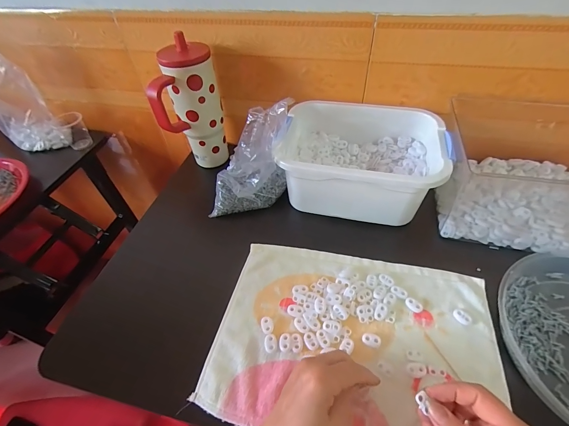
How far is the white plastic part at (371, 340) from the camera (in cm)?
35.3
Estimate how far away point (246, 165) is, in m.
0.446
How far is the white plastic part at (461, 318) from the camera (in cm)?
36.6
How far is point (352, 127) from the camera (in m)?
0.446
